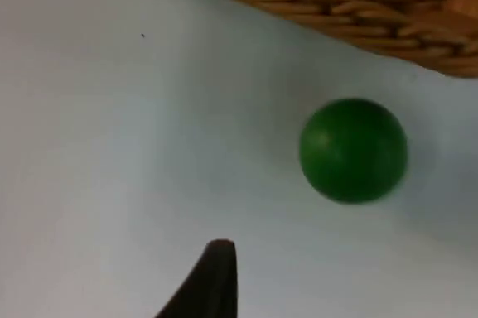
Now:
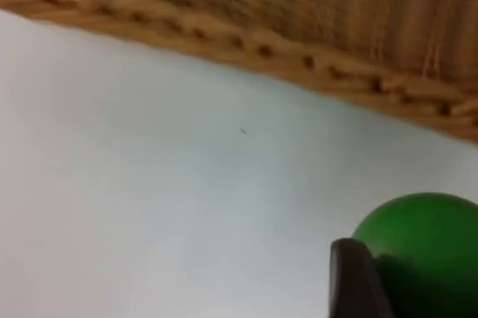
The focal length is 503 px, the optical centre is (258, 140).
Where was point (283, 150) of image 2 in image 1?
[183, 55]
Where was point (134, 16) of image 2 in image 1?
out of view
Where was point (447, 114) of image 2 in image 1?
[328, 14]
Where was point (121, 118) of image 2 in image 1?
[12, 17]
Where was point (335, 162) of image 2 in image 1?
[233, 68]
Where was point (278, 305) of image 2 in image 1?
[177, 202]
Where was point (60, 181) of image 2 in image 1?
out of view
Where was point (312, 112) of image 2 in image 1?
[213, 17]
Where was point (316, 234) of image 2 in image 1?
[214, 137]
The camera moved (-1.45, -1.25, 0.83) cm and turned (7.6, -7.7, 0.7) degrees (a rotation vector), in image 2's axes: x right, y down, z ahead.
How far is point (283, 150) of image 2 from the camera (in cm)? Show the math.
Match in image 1: (183, 55)
Lens distortion: small
Without the rotation = (183, 55) rotated by (-7.6, 7.7, -0.7) degrees = (251, 124)
Disparity in x = 251 - 283 = -32 px
Pixels from centre = 251 - 258 = -7 px
Depth = (focal length · move right - pixels from centre · move ahead) / disparity = (503 · (-1.45) - (-7) · 0.83) / (-32) = (-729.35 - (-5.81)) / (-32) = -723.54 / (-32) = 22.6 cm
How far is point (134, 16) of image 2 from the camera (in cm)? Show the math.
Match in image 1: out of view, so can't triangulate
Depth ≈ 18.5 cm
